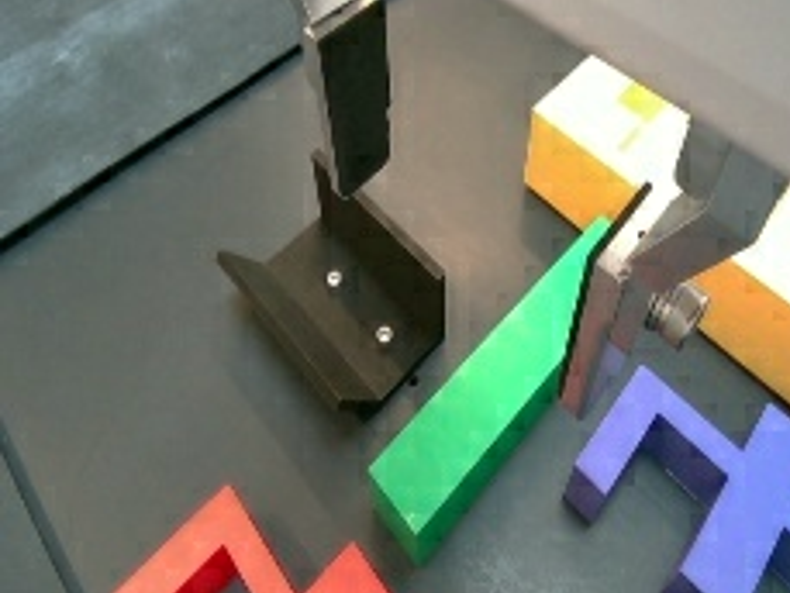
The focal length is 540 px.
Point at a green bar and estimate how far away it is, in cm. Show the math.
Position in the image: (429, 474)
Edge pixels: (470, 358), (540, 413)
Span in pixels = √((540 − 470)² + (413 − 358)²) = 89 px
Actual span ≈ 4.9 cm
Depth = focal length × actual span / span in pixels = 540 × 4.9 / 89 = 29.7 cm
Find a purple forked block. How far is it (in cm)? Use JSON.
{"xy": [757, 522], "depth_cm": 26.7}
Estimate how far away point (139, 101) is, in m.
0.423
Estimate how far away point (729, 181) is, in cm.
8.5
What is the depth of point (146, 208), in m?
0.405
